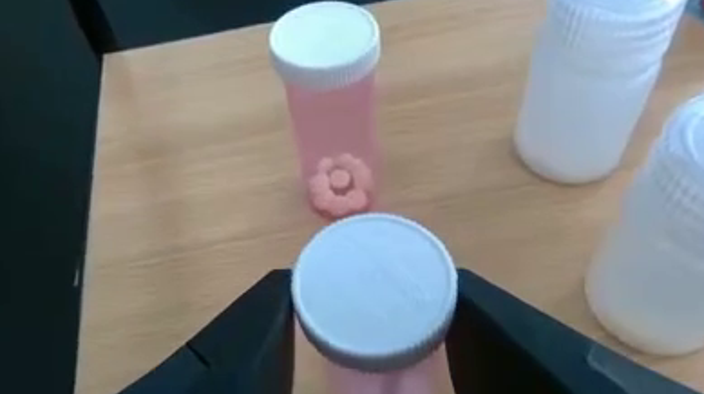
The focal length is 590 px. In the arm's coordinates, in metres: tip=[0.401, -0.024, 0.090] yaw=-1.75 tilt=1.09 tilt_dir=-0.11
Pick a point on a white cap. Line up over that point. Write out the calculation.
White cap: pixel (373, 293)
Going straight down, the gripper lands at: (381, 305)
Error right in the picture ≈ -0.001 m
Error up in the picture ≈ -0.008 m, ignoring height (the point only appears above the landing spot because of the viewpoint)
Picture right, in the arm's axes = (cos(yaw), sin(yaw)) = (cos(-1.75), sin(-1.75)) = (-0.178, -0.984)
Picture up, in the arm's axes = (-sin(yaw), cos(yaw)) = (0.984, -0.178)
Move = error right · picture right + error up · picture up = -0.001 · (-0.178, -0.984) + (-0.008) · (0.984, -0.178) = (-0.008, 0.002) m
Target = tip + move = (0.401, -0.024) + (-0.008, 0.002) = (0.393, -0.022) m
Length of the move = √((-0.008)² + 0.002²) = 0.008 m
Already lined up (within 0.02 m)? 0.008 < 0.02, so yes
